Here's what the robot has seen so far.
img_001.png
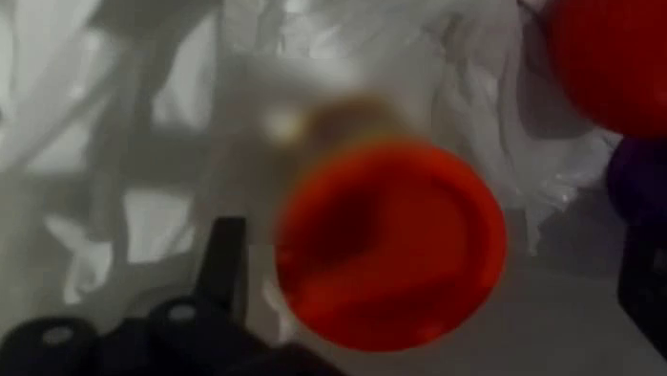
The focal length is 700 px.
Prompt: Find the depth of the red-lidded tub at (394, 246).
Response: In this image, the depth of the red-lidded tub at (394, 246) is roughly 15.6 cm.

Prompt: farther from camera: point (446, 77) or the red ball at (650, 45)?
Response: Between point (446, 77) and the red ball at (650, 45), the object deeper in the scene is point (446, 77).

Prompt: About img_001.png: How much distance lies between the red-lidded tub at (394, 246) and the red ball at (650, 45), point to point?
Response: The real-world distance between the red-lidded tub at (394, 246) and the red ball at (650, 45) is approximately 7.3 cm.

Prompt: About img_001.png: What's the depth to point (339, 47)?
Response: The image puts point (339, 47) at a depth of 18.4 cm.

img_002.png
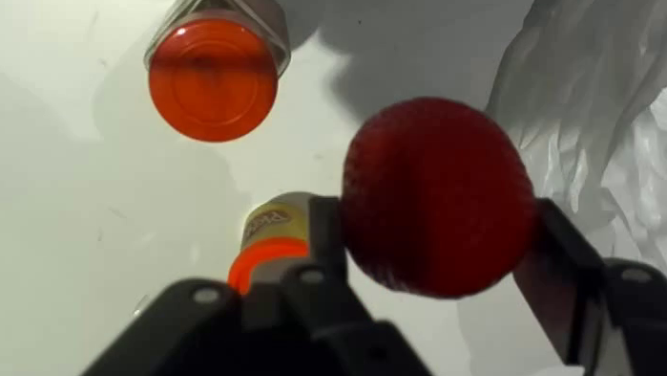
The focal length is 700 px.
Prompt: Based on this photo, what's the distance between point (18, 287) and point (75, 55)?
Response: From point (18, 287) to point (75, 55) it is 13.7 cm.

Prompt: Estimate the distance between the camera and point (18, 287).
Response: The estimated depth of point (18, 287) from the camera is 38.0 cm.

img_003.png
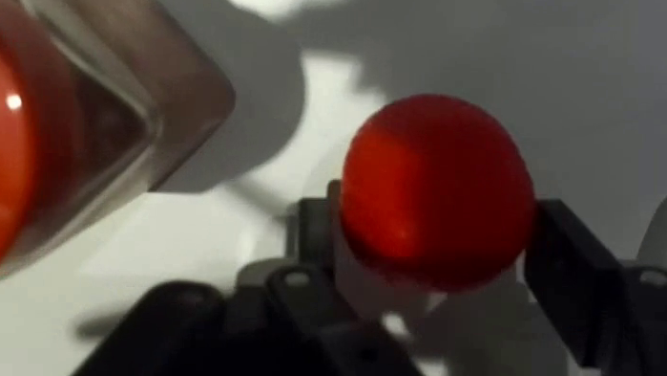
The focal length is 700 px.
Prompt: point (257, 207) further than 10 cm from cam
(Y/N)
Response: Y

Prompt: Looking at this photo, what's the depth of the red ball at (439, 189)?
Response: The range from the camera to the red ball at (439, 189) is 14.2 cm.

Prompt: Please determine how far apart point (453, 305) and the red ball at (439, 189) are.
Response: Between point (453, 305) and the red ball at (439, 189), the distance is 6.1 cm.

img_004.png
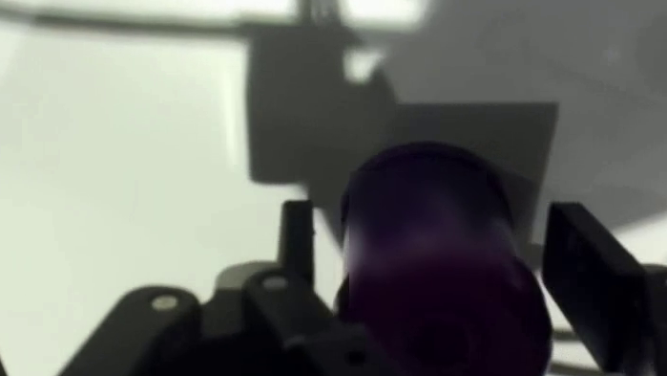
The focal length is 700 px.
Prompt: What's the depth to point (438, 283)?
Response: Point (438, 283) has a depth from the camera of 14.3 cm.

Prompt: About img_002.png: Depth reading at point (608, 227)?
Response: The camera's distance to point (608, 227) comes out to 29.3 cm.

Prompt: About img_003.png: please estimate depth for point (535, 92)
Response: Point (535, 92) is at a depth of 18.1 cm.

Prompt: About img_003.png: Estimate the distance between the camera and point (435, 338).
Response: The distance from the camera to point (435, 338) is 19.5 cm.

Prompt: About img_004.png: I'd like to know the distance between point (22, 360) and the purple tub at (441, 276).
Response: The direct distance between point (22, 360) and the purple tub at (441, 276) works out to 15.6 cm.

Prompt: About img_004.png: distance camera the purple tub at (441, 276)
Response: The distance from the camera to the purple tub at (441, 276) is 14.3 cm.

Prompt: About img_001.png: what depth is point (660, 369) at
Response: Measured from the camera, point (660, 369) is 26.2 cm away.

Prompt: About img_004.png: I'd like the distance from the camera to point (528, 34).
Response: In camera coordinates, point (528, 34) has a depth of 16.9 cm.

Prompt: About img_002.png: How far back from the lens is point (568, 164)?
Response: The camera is separated from point (568, 164) by 28.5 cm.

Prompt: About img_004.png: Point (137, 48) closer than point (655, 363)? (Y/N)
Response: N

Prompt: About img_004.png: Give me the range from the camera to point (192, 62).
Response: The camera is separated from point (192, 62) by 17.6 cm.

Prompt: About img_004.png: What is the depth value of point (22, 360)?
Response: Point (22, 360) sits 23.0 cm from the camera.

